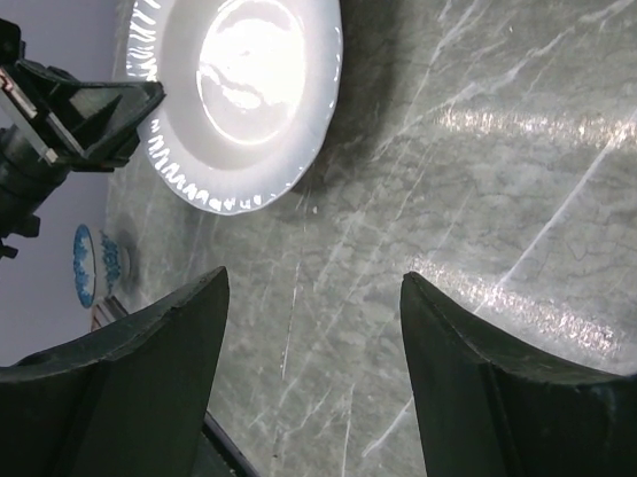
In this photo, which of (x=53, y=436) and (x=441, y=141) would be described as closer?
(x=53, y=436)

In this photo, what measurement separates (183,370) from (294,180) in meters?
0.192

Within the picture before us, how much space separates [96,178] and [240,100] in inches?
19.70

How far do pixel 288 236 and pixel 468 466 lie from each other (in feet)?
0.965

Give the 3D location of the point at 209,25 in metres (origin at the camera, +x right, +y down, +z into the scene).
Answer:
(-0.085, -0.166, 0.346)

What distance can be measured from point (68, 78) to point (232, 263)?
21.3 cm

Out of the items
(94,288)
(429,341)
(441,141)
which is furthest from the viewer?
(94,288)

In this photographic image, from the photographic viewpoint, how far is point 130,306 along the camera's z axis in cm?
67.2

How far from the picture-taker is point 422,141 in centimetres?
26.0

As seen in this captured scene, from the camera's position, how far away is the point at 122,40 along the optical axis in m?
0.646

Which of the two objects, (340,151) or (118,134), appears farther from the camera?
(118,134)

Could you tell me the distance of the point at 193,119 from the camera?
1.188 feet

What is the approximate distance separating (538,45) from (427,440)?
187 mm

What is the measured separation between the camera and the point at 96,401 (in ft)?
0.227

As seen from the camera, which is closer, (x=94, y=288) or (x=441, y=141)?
(x=441, y=141)

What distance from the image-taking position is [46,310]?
762mm

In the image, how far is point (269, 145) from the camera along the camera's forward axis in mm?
323

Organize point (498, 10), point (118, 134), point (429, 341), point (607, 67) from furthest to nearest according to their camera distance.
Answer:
point (118, 134)
point (498, 10)
point (607, 67)
point (429, 341)

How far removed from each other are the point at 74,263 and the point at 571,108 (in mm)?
698

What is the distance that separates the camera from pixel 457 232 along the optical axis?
9.67 inches

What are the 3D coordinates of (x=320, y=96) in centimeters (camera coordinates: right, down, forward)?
(0.1, -8.7, 27.3)

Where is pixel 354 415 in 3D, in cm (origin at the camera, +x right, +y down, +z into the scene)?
(2.5, 12.3, 31.6)

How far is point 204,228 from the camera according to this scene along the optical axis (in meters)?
0.473
